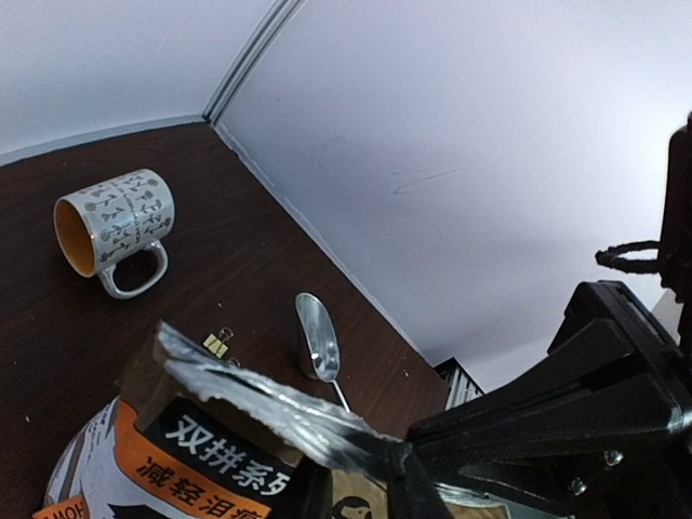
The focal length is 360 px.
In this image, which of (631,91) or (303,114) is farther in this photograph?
(303,114)

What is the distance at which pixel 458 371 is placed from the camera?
0.71 meters

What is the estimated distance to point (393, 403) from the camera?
1.754 feet

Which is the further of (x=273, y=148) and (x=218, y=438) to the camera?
(x=273, y=148)

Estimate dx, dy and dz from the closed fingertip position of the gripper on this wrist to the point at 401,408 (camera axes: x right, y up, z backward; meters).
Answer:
(0.072, -0.163, -0.449)

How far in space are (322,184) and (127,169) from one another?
1.137ft

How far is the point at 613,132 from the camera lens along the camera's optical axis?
1.451ft

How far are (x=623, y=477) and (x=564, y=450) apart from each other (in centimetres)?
3.6

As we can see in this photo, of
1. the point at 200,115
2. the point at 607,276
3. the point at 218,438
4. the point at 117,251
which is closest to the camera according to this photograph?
the point at 218,438

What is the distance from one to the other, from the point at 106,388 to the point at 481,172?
1.923ft

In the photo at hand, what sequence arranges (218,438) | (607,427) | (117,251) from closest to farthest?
(607,427) < (218,438) < (117,251)

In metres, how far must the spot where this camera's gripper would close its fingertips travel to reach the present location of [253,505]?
0.05

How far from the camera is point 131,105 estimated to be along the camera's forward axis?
466 millimetres

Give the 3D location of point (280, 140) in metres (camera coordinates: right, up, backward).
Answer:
(-0.141, 0.247, -0.651)

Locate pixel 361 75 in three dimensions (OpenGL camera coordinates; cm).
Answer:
(1.1, 32.8, -55.3)

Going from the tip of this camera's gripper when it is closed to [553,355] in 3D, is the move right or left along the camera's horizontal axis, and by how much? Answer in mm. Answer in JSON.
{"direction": "right", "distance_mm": 62}

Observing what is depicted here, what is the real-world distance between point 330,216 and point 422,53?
338mm

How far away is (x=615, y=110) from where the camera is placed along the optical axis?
427 millimetres

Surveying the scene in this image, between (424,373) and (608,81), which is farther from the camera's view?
(424,373)

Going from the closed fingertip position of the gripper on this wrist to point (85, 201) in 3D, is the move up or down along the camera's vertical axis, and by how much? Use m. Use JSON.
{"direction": "up", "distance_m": 0.118}

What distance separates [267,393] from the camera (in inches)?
3.41

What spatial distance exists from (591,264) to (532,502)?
0.57 m

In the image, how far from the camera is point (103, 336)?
0.30 metres

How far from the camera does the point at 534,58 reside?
0.45 m

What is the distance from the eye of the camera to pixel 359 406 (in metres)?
0.49

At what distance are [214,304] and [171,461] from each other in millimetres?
351

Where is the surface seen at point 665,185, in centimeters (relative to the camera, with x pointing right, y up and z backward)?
(50.6, 13.9, -43.4)
